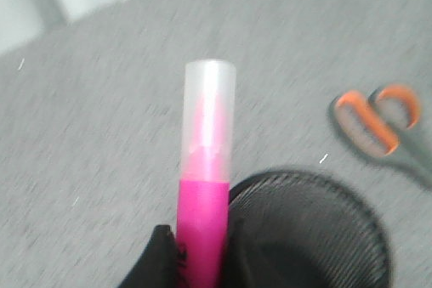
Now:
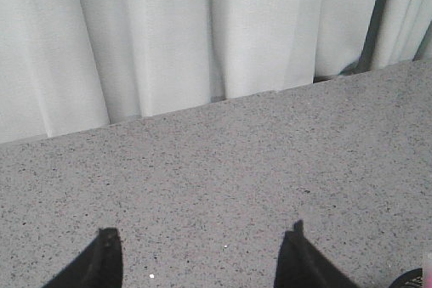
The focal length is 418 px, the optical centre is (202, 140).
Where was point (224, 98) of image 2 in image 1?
[63, 19]
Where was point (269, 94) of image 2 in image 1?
[116, 2]
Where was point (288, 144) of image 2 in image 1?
[143, 55]
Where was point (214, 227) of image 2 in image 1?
[64, 176]
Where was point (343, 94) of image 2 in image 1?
out of view
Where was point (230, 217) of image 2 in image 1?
[83, 159]
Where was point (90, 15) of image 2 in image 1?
out of view
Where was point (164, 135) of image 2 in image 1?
out of view
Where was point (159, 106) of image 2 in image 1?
out of view
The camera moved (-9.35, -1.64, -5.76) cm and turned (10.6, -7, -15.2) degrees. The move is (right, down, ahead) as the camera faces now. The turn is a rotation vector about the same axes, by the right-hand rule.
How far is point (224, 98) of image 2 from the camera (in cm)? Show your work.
Same point in image 1: (63, 19)
Lens distortion: small
Without the rotation = (63, 19) rotated by (-10.6, 7, 15.2) degrees = (146, 78)
Parallax in x = 146 − 224 = -78 px
Pixels from centre = 146 − 202 = -56 px
Depth = (focal length × move right − pixels from centre × move ahead) / parallax = (418 × (-9.35) − (-56) × (-5.76)) / (-78) = (-3908.3 − 322.56) / (-78) = -4230.86 / (-78) = 54.2 cm
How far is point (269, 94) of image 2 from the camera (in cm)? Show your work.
Same point in image 1: (116, 2)
Lens distortion: small
Without the rotation = (116, 2) rotated by (-10.6, 7, 15.2) degrees = (197, 74)
Parallax in x = 197 − 269 = -72 px
Pixels from centre = 197 − 202 = -5 px
Depth = (focal length × move right − pixels from centre × move ahead) / parallax = (418 × (-9.35) − (-5) × (-5.76)) / (-72) = (-3908.3 − 28.8) / (-72) = -3937.1 / (-72) = 54.7 cm
